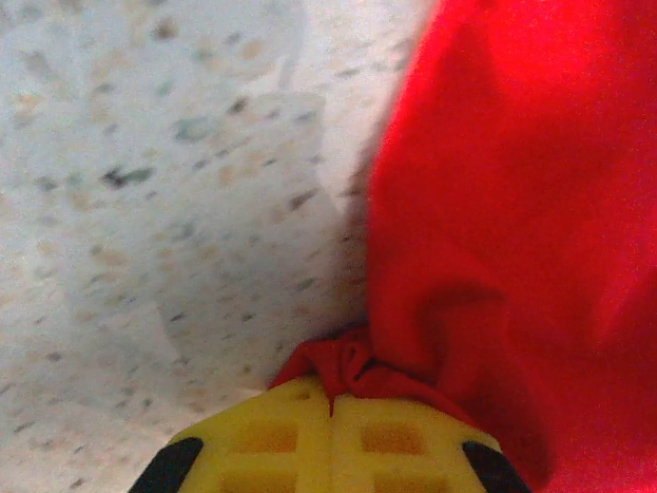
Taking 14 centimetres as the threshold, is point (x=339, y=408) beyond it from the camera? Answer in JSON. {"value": false}
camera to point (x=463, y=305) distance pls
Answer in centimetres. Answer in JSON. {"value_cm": 7.9}
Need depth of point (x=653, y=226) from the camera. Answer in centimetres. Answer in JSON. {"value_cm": 8.4}
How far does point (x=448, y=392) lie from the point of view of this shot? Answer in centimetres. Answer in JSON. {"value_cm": 8.1}
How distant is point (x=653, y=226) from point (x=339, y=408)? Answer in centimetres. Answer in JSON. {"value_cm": 7.3}
